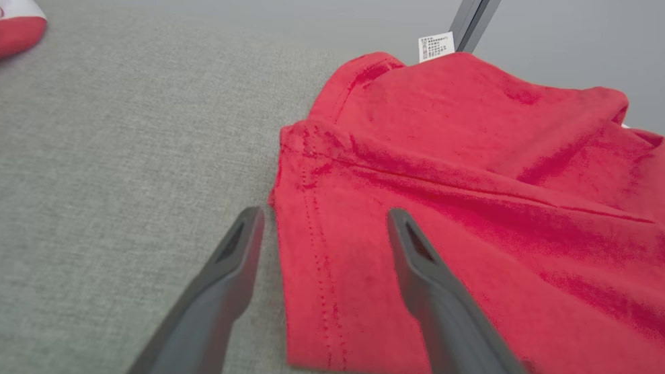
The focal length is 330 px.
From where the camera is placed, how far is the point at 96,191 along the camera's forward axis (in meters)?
0.131

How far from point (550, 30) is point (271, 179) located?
2.074 feet

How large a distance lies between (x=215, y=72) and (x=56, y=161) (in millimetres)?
107

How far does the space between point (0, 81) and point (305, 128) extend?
6.48 inches

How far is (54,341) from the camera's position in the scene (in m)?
0.094

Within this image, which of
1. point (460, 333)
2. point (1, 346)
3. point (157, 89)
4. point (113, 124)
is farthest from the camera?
point (157, 89)

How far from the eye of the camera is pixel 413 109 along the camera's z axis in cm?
21.3

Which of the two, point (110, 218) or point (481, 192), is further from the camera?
point (481, 192)

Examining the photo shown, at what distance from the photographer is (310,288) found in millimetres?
119

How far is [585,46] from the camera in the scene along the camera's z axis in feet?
1.869

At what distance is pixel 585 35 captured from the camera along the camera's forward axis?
55.8 centimetres

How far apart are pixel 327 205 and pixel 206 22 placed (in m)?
0.218

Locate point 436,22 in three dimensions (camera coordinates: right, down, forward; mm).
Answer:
(176, -278, 554)

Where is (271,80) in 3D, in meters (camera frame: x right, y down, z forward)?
(-0.040, -0.071, 0.219)

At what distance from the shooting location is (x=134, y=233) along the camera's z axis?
12.2 centimetres

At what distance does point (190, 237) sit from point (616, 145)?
0.884ft

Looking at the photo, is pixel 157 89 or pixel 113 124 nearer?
pixel 113 124

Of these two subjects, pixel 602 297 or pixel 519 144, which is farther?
pixel 519 144

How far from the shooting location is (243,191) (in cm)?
14.6

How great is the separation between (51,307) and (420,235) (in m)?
0.116

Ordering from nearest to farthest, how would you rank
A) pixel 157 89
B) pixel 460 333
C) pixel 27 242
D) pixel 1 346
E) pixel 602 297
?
pixel 460 333 → pixel 1 346 → pixel 27 242 → pixel 602 297 → pixel 157 89

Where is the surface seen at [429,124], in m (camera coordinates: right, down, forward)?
(0.060, -0.039, 0.205)

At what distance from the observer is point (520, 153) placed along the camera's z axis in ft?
0.631
